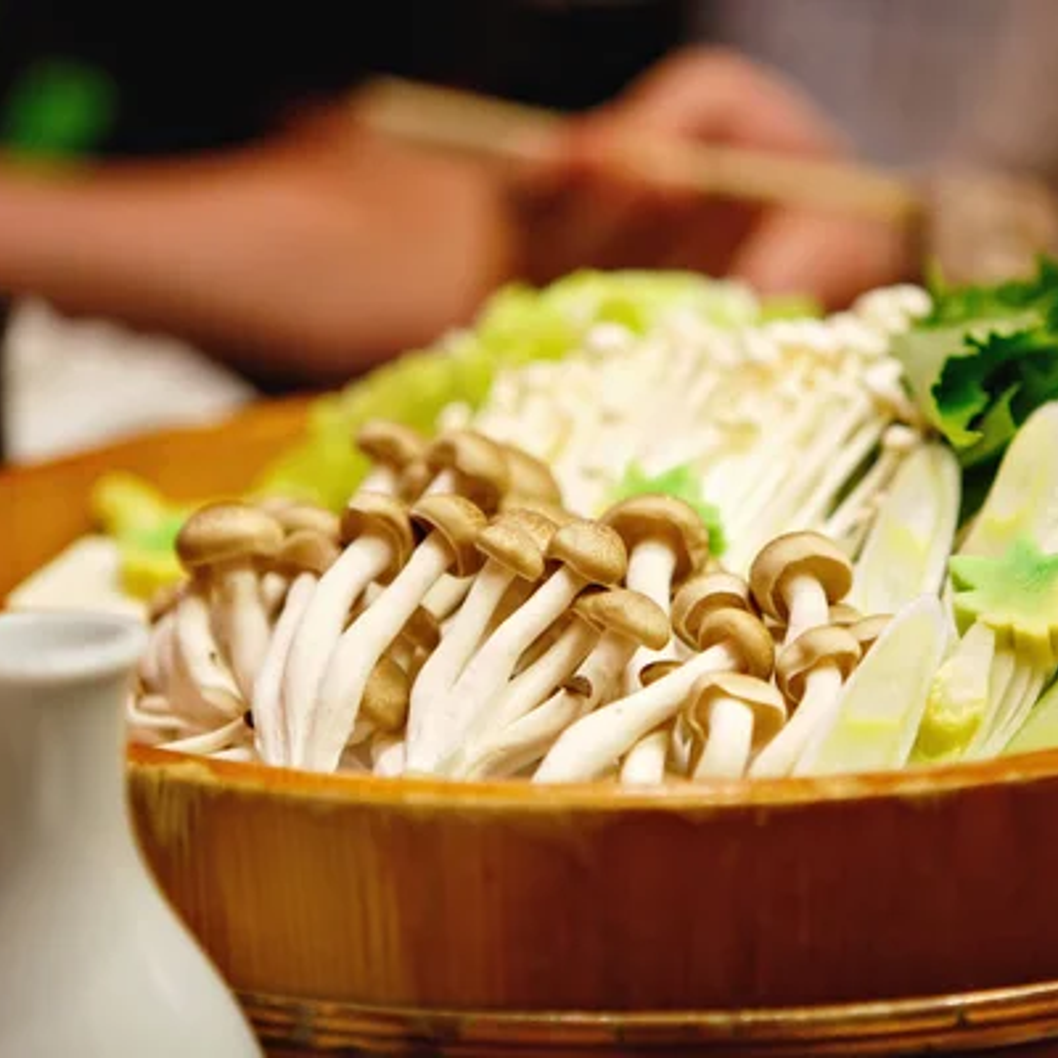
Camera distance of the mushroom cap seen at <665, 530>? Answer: 665 millimeters
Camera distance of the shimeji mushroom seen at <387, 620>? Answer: 635 millimeters
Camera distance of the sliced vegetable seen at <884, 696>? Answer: 610 millimeters
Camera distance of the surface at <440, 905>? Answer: 561 millimeters
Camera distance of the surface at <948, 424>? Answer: 716 millimeters
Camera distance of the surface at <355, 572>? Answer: 652 millimeters
